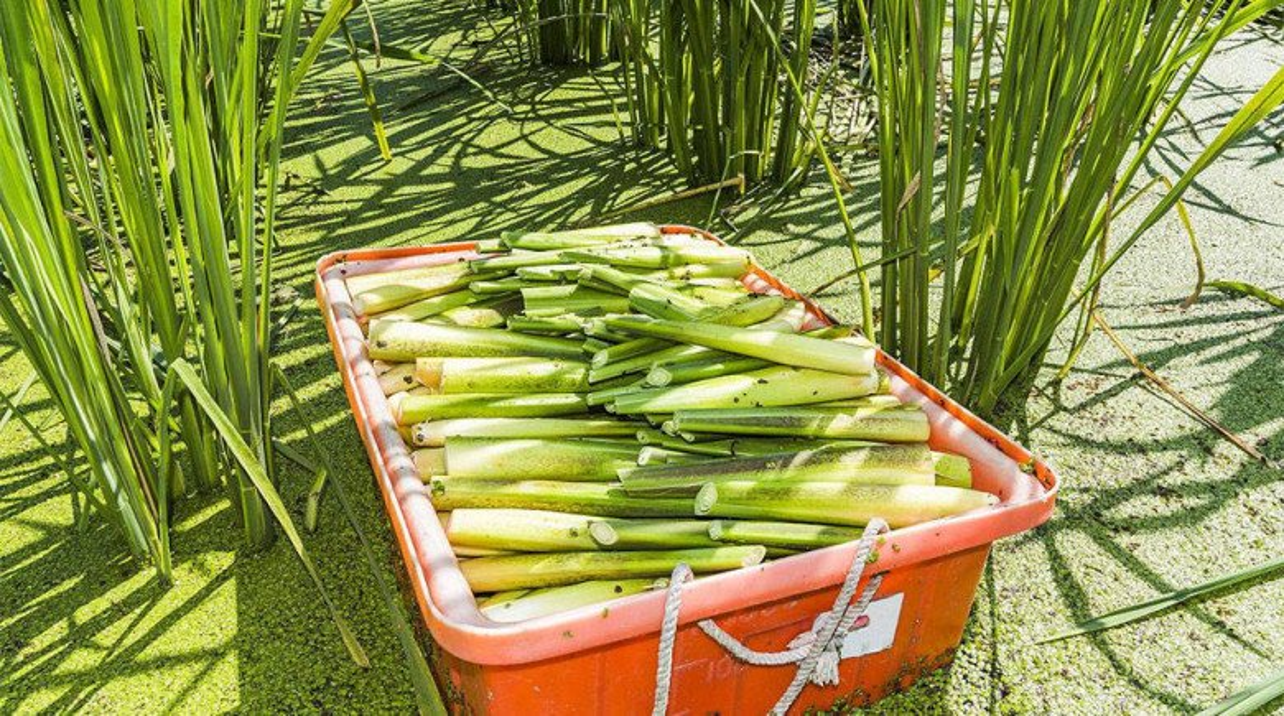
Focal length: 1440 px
**how far away is the stalk with husk peeling seen at (598,565) from the camera in this shot
Measure in metres.**
Maybe 1.40 m.

**what depth is the point at (1121,494) at
Measure in metres.**
Maybe 1.81 m.

**Depth of the harvested green stalk seen at (792,468) from the viewer, in metres?**
The camera is 1.49 m from the harvested green stalk seen at (792,468).

**Find the depth of the bundled stalk pile. Measure in metres.**
Estimated at 1.61 m.

**Is the point at (586,483) nearer to the camera than the point at (1149,530), or the other way round?**
the point at (586,483)

